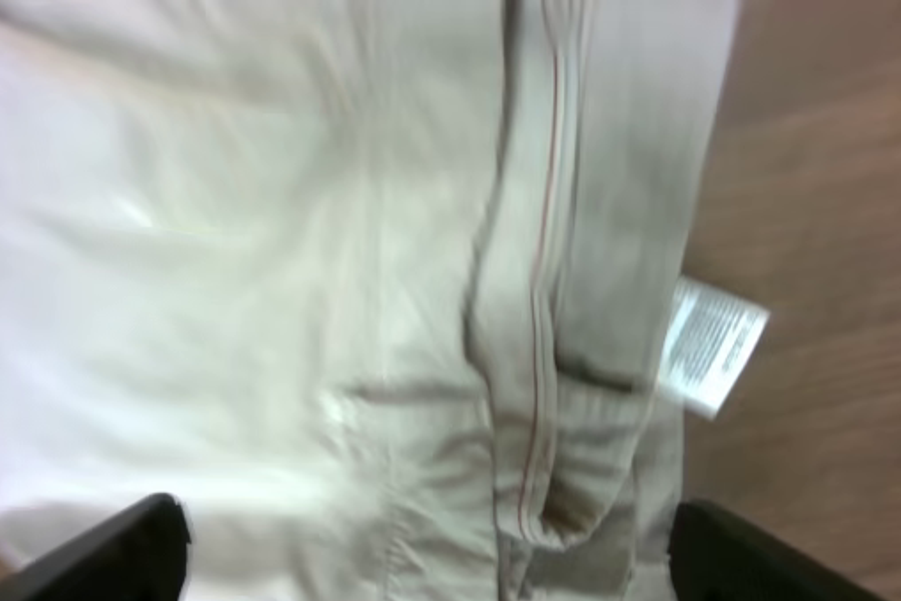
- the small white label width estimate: 2.8 centimeters
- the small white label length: 4.1 centimeters
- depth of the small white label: 20.2 centimeters
